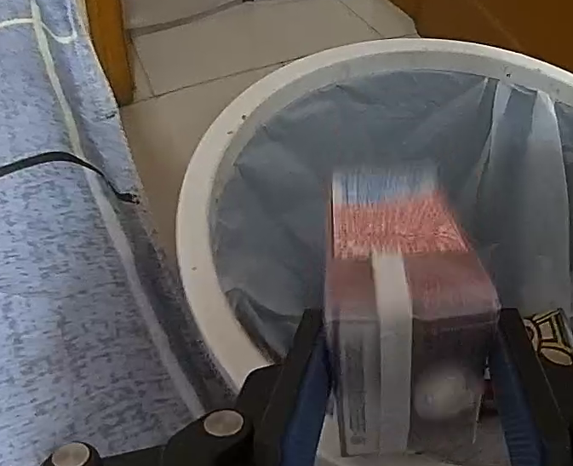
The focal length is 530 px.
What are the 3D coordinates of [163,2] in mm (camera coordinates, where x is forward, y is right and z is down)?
(1231, -342, -571)

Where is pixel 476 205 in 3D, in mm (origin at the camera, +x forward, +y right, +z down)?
(304, 115, -16)

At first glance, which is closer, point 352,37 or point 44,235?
point 44,235

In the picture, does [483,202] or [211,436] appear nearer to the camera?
[211,436]

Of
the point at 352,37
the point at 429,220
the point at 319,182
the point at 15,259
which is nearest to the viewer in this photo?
the point at 429,220

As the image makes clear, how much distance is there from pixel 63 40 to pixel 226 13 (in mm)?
1114

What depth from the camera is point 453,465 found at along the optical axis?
130 mm

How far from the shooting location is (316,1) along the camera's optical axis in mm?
1374

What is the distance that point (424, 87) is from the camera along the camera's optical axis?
0.907ft

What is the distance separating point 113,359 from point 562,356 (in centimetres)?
22.4

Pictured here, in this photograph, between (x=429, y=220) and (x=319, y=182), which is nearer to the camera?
(x=429, y=220)

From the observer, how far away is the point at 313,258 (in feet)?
0.98

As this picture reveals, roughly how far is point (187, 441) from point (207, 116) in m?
1.03

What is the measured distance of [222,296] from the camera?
169 millimetres

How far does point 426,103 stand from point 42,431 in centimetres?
24.7

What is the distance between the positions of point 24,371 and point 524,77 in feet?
0.91

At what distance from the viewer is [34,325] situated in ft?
0.53

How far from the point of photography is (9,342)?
15.6 cm

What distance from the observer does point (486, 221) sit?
0.31 metres

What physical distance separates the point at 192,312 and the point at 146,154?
2.886 ft

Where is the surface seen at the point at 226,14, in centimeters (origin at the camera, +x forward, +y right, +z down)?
(131.9, -18.3, -57.2)

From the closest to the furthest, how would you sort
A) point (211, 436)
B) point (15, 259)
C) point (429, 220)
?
point (211, 436) → point (429, 220) → point (15, 259)

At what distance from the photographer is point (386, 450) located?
0.419 ft
